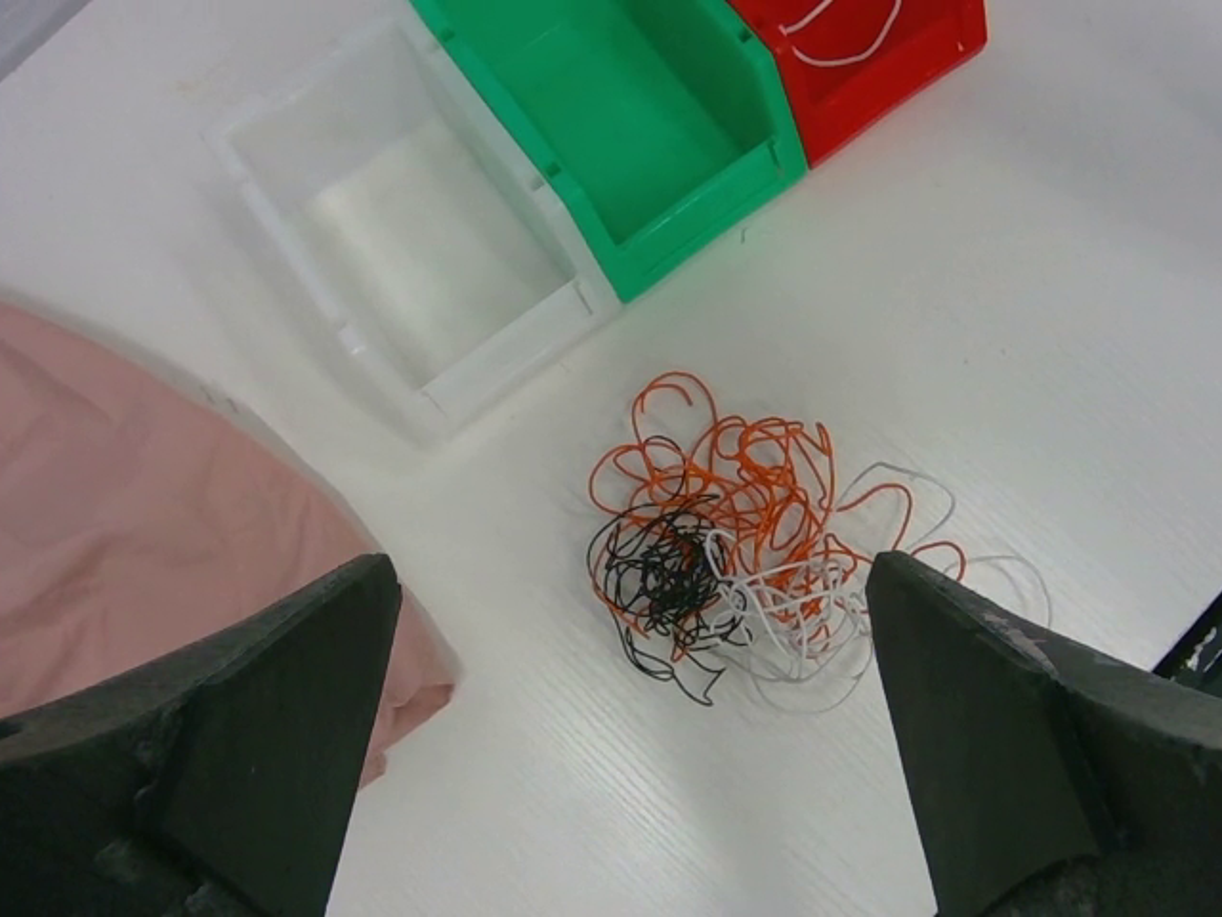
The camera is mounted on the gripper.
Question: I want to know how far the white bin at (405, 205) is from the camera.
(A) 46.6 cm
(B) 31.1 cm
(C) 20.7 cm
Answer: A

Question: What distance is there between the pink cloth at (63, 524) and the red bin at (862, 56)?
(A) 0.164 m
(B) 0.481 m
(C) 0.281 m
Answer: B

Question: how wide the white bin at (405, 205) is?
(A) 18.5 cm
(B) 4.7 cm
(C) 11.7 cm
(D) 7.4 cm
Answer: C

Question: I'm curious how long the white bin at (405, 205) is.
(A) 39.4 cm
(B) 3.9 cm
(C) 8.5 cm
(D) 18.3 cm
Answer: D

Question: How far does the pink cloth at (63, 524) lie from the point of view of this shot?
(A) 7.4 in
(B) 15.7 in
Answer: B

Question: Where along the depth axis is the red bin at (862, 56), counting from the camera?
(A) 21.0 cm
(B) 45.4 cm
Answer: B

